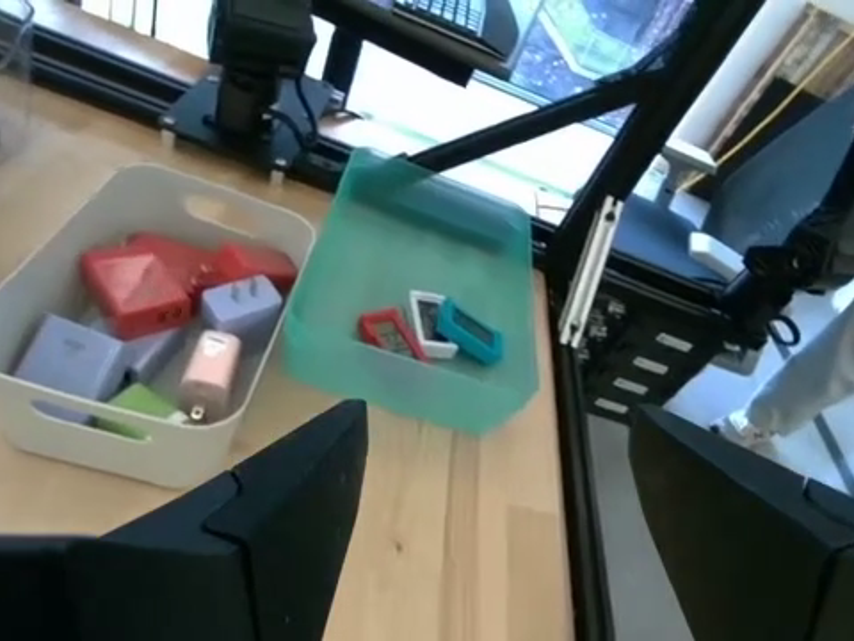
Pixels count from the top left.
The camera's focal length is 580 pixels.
In the pointing direction, the distance still to close between the jaws and the small white charger block @ 440,348 is 353 millimeters.
Measured from the fingertips, the red plug adapter @ 139,292 is 319 millimeters away.
Aligning the TCP with the small white charger block @ 440,348 requires a shift to the left.
